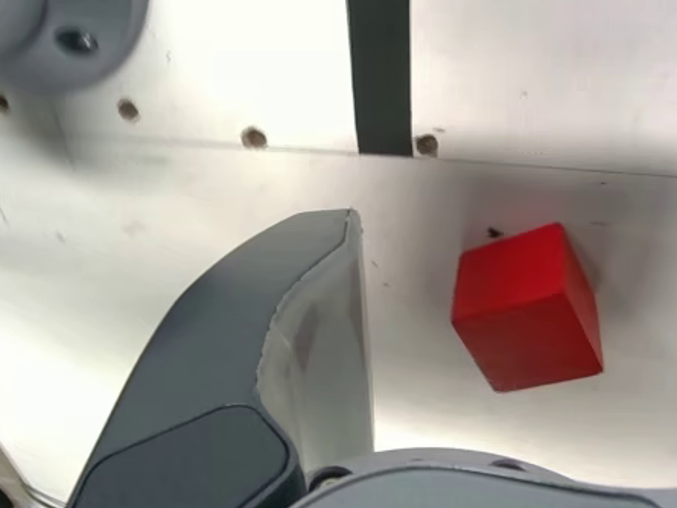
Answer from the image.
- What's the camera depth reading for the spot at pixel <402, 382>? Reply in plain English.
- Looks like 28.6 cm.
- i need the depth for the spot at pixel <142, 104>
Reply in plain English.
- Approximately 22.8 cm.
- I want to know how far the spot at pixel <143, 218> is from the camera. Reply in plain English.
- 26.3 cm.
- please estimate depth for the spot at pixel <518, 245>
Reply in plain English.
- 21.5 cm or so.
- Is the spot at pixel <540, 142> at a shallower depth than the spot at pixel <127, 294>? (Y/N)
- Y.
